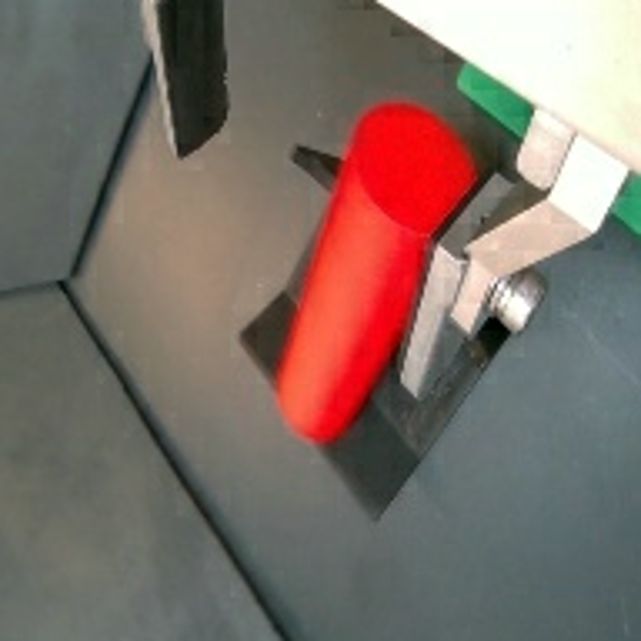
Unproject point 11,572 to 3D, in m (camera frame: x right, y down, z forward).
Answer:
(-0.230, 0.141, 0.365)

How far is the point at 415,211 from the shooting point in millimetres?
188

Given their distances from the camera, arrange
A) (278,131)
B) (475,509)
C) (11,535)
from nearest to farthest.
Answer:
1. (475,509)
2. (278,131)
3. (11,535)

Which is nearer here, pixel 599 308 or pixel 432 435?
pixel 599 308

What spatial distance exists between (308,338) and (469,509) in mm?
134

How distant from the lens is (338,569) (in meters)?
0.355

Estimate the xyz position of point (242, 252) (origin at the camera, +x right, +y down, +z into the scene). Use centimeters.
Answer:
(-5.6, -3.7, 36.9)

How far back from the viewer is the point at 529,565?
301 mm

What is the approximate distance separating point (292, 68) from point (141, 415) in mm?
240

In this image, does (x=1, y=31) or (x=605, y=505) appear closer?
(x=605, y=505)

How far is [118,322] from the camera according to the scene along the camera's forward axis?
1.407 feet

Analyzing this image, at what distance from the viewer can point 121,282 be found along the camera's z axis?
42.3 centimetres

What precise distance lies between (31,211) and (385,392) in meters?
0.312

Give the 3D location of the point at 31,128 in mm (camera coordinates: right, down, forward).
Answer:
(-225, -113, 388)

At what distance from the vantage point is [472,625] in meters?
0.318

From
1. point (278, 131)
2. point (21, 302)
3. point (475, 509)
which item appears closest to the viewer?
point (475, 509)

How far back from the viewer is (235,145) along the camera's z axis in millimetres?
364

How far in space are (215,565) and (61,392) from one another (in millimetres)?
170

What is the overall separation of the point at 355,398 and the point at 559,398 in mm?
110

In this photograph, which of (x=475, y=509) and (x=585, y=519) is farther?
(x=475, y=509)

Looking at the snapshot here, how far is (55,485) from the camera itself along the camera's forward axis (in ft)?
1.279

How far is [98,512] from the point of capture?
1.266 feet

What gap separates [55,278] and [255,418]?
0.707 ft
